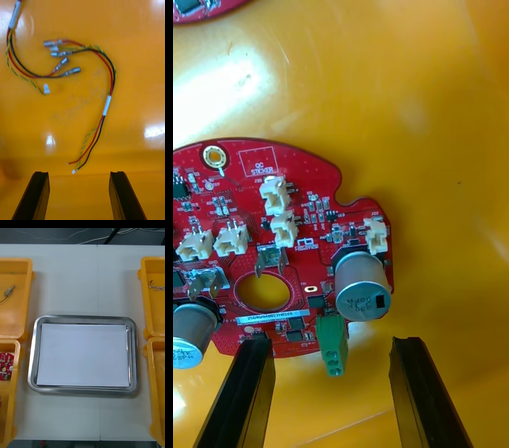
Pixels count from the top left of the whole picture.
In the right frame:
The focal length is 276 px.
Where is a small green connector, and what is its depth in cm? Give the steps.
Pixel: (333, 339)
Edges: (328, 314), (339, 375)
Apparent size = √((339 - 328)² + (375 - 314)²) = 62 px
Physical size ≈ 2.1 cm
Distance = focal length × physical size / apparent size = 276 × 2.1 / 62 = 9.3 cm
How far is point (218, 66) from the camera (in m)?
0.079
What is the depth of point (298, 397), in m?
0.127
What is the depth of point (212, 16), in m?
0.074
